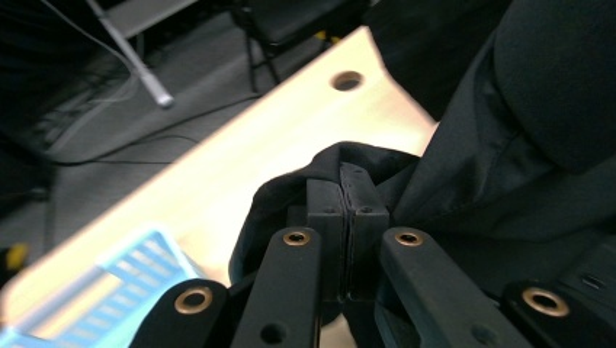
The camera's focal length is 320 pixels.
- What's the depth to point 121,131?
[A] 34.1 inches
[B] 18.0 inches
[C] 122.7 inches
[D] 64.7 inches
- D
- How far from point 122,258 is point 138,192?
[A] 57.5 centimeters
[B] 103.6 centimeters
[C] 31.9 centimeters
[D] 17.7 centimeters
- D
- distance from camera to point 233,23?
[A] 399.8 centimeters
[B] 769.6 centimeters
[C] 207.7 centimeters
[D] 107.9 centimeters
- C
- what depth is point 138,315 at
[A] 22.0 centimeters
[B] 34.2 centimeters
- B
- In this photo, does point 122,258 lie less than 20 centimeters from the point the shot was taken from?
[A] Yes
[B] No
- B
